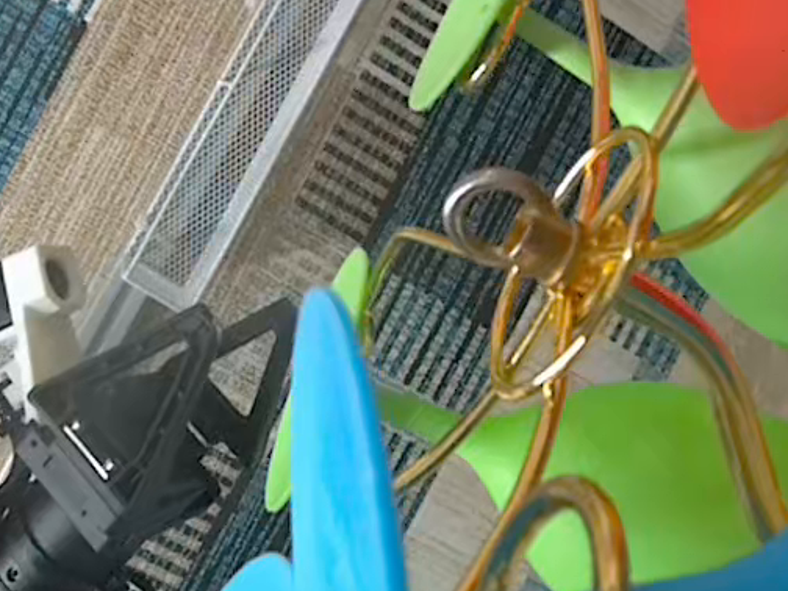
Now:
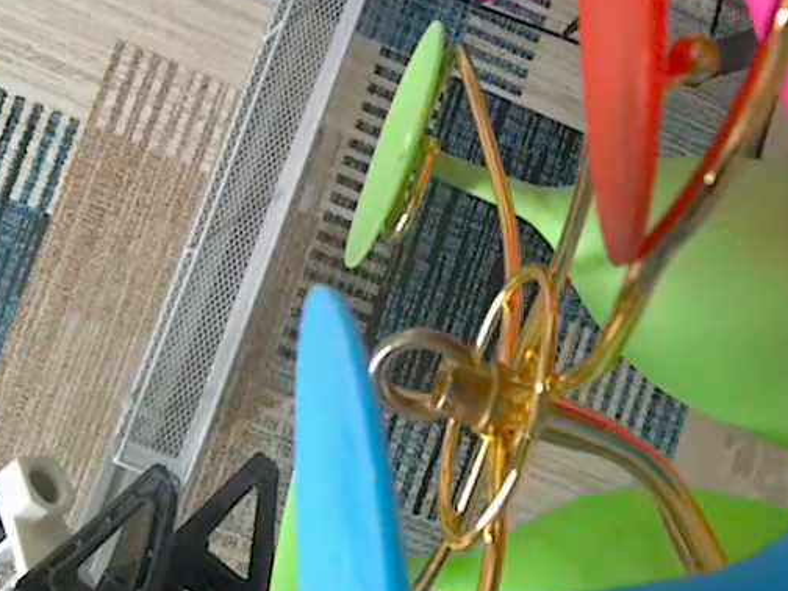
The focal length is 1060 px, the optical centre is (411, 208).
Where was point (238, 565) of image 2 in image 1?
[240, 402]
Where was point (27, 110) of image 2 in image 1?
out of view
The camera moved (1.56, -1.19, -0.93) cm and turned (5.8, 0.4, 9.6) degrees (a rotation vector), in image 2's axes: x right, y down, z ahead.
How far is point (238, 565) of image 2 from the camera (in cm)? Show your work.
Same point in image 1: (240, 402)
Lens distortion: small, but non-square pixels can throw off triangulation
Depth ≈ 57.3 cm
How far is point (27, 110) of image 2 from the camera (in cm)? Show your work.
Same point in image 1: out of view, so can't triangulate
Depth ≈ 79.0 cm
